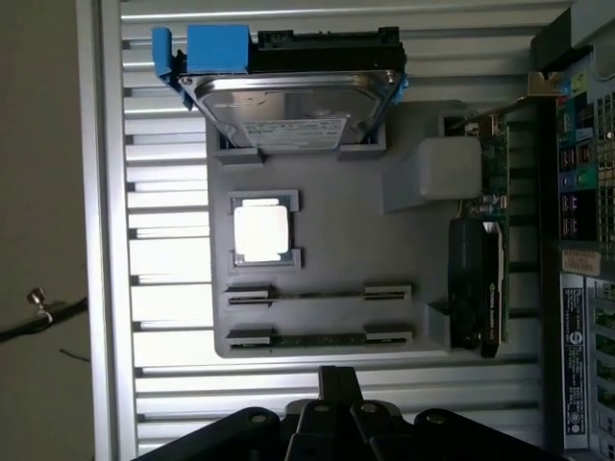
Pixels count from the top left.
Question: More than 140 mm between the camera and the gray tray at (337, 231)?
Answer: Yes

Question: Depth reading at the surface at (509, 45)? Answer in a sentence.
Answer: Judging by eye, the surface at (509, 45) is 317 mm from the camera.

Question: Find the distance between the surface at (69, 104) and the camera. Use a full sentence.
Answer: The distance from the camera to the surface at (69, 104) comes out to 1231 mm.

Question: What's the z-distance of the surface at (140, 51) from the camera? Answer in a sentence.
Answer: The surface at (140, 51) appears at a camera distance of 320 mm.

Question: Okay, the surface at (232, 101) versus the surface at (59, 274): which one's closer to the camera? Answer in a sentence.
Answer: Of the surface at (232, 101) and the surface at (59, 274), the lower depth value goes to the surface at (232, 101).

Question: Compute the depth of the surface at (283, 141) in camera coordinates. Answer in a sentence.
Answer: The surface at (283, 141) has a depth from the camera of 263 mm.

